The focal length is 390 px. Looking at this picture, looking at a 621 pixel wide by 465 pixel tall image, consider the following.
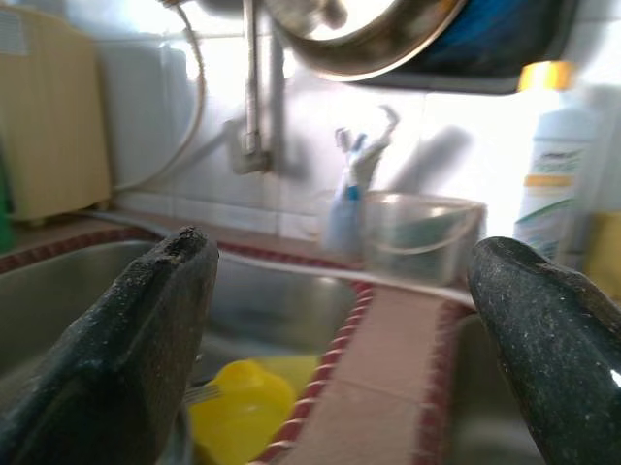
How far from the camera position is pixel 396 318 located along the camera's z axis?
35.9 cm

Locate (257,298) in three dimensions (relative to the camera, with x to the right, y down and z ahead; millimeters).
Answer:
(-69, 94, 507)

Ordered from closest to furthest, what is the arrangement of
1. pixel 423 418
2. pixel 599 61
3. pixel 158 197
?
pixel 423 418, pixel 599 61, pixel 158 197

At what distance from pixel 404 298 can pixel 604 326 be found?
343 mm

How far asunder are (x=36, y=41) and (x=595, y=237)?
0.704 metres

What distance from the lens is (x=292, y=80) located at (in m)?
0.514

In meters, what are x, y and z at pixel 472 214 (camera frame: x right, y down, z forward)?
(0.159, -0.011, 0.386)

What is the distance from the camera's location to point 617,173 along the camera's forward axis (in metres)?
0.404

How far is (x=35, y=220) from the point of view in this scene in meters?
0.548

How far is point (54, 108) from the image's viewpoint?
0.542 meters

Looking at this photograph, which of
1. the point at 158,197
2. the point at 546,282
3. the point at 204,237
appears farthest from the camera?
the point at 158,197

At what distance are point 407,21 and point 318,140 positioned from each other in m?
0.185

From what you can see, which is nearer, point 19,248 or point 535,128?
point 535,128

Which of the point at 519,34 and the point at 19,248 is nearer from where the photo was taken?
the point at 519,34

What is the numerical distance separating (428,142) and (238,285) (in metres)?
0.299

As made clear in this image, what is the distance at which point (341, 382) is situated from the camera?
0.273 metres

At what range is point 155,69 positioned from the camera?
1.944 ft

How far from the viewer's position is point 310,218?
1.820 feet

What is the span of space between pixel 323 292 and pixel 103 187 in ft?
1.379

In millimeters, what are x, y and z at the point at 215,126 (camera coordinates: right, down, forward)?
(-139, -146, 576)

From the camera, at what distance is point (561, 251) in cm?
37.9

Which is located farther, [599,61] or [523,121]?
[599,61]

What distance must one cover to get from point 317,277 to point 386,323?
126 mm
